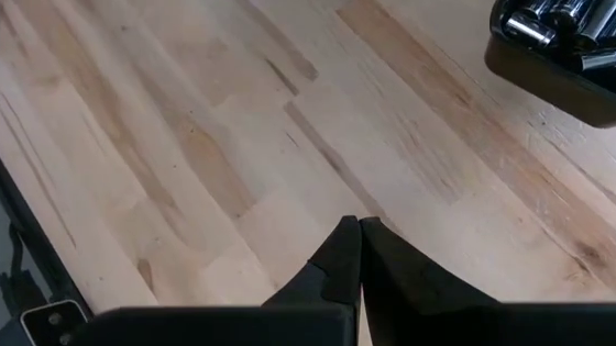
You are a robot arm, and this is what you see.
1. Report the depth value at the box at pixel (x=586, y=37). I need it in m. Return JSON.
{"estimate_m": 0.191}
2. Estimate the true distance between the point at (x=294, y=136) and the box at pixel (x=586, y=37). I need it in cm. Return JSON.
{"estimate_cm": 20.1}
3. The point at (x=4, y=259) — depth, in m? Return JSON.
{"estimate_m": 0.321}
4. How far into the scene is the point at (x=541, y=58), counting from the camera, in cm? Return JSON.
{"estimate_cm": 17.6}
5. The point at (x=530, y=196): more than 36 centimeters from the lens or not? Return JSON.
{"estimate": false}
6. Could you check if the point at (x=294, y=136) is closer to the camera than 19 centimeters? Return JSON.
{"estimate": false}
